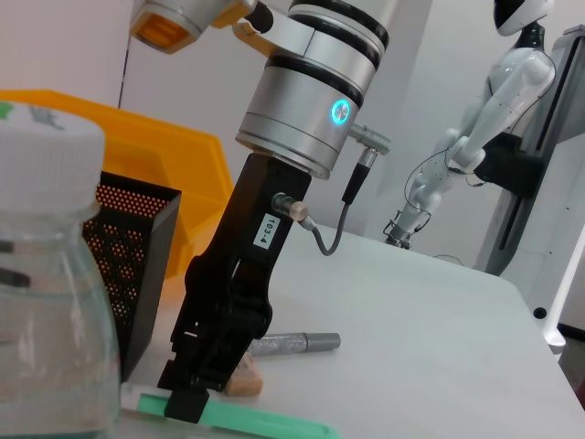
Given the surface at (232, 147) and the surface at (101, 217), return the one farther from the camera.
The surface at (232, 147).

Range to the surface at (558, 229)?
About 186.5 centimetres.

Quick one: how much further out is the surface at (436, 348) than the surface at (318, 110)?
About 19.5 centimetres.

